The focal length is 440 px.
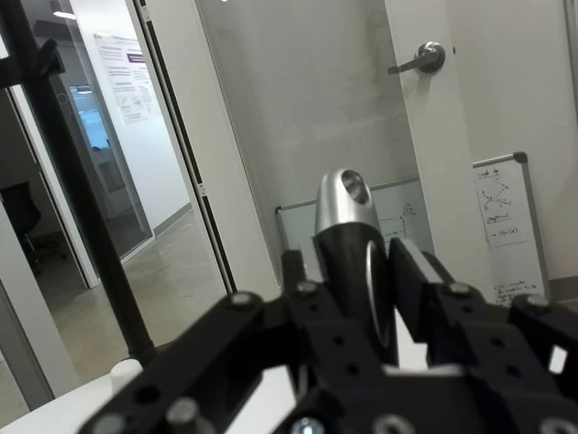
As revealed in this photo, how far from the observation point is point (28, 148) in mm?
3315

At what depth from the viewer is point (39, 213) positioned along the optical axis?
3.71 metres

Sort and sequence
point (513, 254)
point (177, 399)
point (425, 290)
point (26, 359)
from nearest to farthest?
point (177, 399)
point (425, 290)
point (26, 359)
point (513, 254)

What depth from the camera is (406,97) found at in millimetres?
1500

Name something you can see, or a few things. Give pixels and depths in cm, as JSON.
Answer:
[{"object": "black ladle", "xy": [347, 249], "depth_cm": 15.8}]

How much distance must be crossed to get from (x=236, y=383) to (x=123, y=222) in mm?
4274

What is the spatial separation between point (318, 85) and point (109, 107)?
2.75 m

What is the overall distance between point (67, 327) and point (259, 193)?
78.86 inches

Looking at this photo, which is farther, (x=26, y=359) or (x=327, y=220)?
(x=26, y=359)

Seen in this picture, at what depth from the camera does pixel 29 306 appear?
79.0cm

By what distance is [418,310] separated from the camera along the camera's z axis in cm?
14.4

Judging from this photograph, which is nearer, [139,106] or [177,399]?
[177,399]

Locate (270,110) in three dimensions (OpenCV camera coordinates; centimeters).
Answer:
(-7.0, -38.6, 160.1)

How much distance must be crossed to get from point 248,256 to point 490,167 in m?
0.95

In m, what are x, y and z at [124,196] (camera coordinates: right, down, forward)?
(-1.543, -0.195, 4.100)

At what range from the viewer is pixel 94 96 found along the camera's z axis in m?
3.66

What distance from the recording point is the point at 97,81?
363.0cm

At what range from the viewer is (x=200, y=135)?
1514mm
